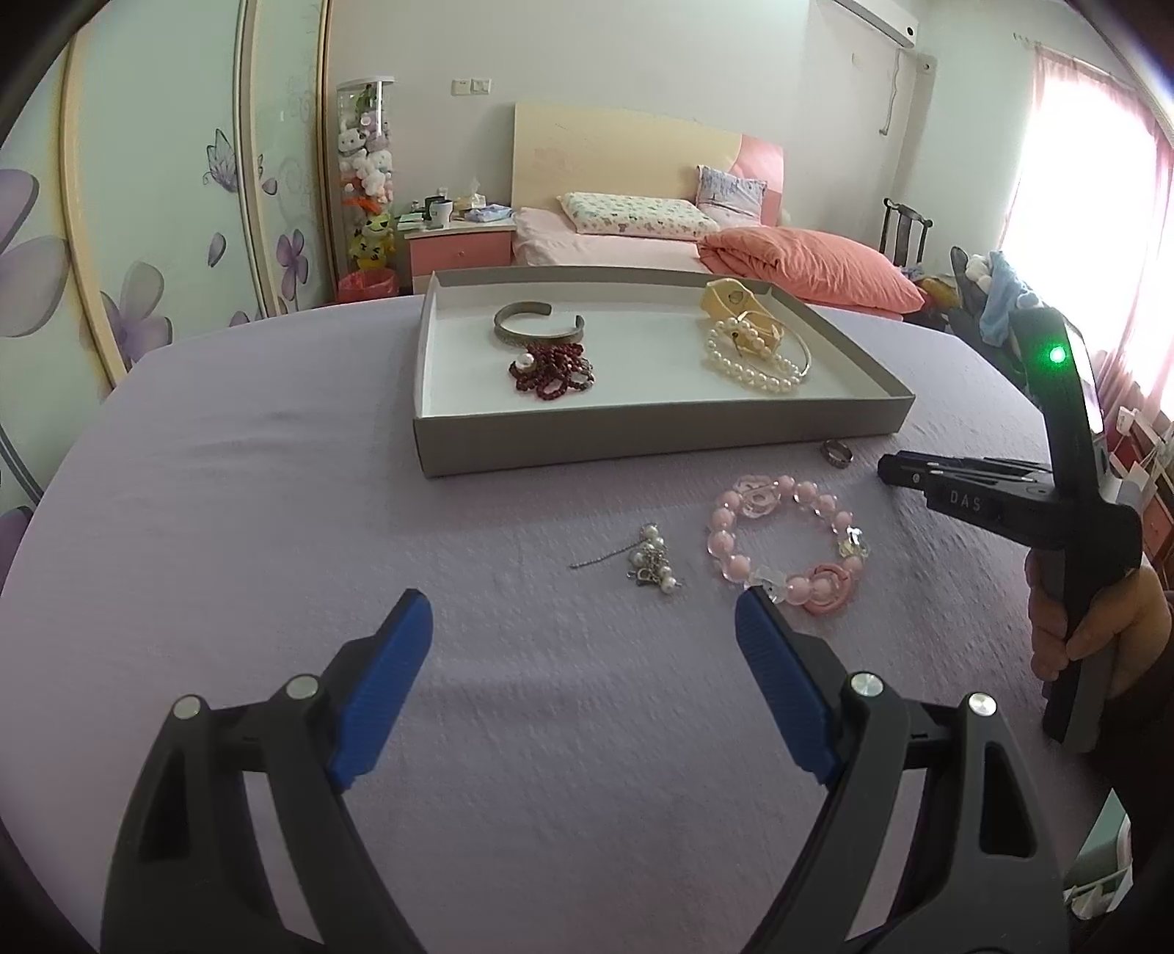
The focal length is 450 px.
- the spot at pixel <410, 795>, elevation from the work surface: 0 inches.
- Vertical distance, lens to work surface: 6 inches.
